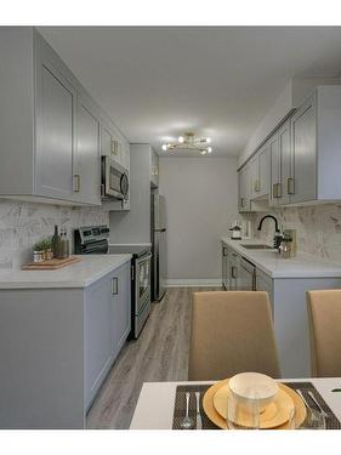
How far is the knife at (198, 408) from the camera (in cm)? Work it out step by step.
Opposite edges: (198, 391), (199, 429)
True size across the view ≈ 9.5 cm
Apparent size = √((199 - 198)² + (429 - 391)²) = 38 px
Focal length ≈ 300 px
Distance = focal length · true size / apparent size = 300 · 9.5 / 38 = 75.0 cm
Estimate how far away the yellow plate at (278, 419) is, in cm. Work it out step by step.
Opposite edges: (201, 403), (304, 405)
True size across the view ≈ 26.7 cm
Apparent size = √((304 - 201)² + (405 - 403)²) = 103 px
Distance = focal length · true size / apparent size = 300 · 26.7 / 103 = 77.8 cm
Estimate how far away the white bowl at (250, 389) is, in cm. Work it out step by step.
Opposite edges: (230, 377), (274, 398)
True size across the view ≈ 13.0 cm
Apparent size = √((274 - 230)² + (398 - 377)²) = 49 px
Distance = focal length · true size / apparent size = 300 · 13.0 / 49 = 79.6 cm
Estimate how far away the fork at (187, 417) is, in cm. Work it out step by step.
Opposite edges: (187, 392), (187, 429)
True size across the view ≈ 9.3 cm
Apparent size = 429 - 392 = 37 px
Distance = focal length · true size / apparent size = 300 · 9.3 / 37 = 75.4 cm
